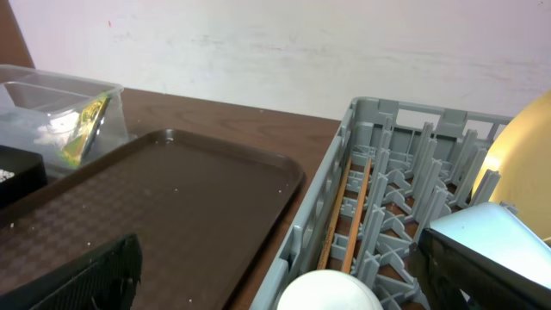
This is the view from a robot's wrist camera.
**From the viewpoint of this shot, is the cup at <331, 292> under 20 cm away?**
Yes

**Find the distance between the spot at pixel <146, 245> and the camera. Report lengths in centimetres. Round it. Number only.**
30

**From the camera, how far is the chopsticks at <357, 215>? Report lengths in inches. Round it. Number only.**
13

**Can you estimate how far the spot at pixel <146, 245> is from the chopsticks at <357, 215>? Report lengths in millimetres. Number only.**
236

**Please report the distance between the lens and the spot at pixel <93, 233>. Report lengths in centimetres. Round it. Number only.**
31

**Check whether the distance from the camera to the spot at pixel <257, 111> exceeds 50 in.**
No

